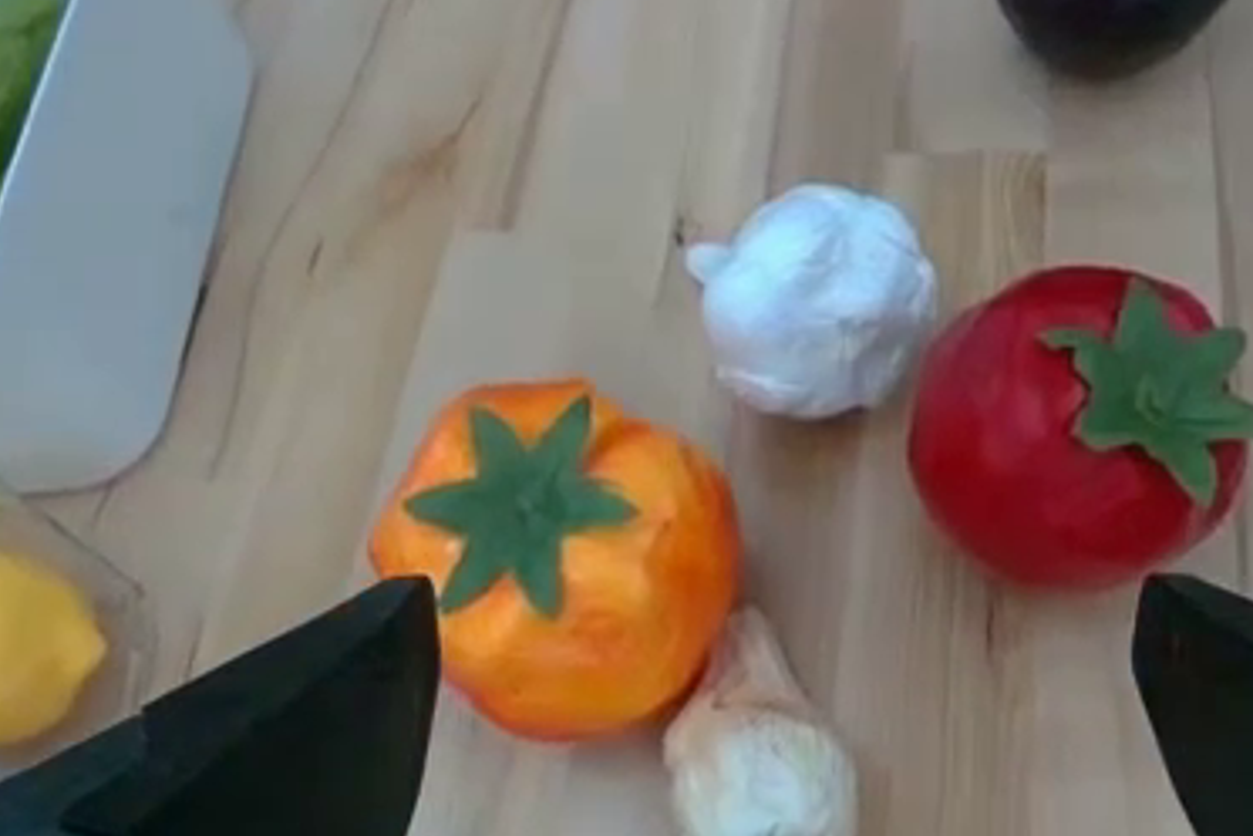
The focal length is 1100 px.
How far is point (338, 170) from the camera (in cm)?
36.1
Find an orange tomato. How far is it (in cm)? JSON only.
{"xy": [554, 554], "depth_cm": 21.6}
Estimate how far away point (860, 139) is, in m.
0.322
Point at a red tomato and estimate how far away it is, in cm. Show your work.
Position in the image: (1082, 423)
Endpoints: (926, 503), (1242, 345)
Span in the image = sqrt((1242 - 926)**2 + (503 - 345)**2) = 353 px
Physical span ~ 6.8 cm
Distance = focal length * physical span / span in the image = 1100 * 6.8 / 353 = 21.2 cm
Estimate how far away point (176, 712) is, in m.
0.076
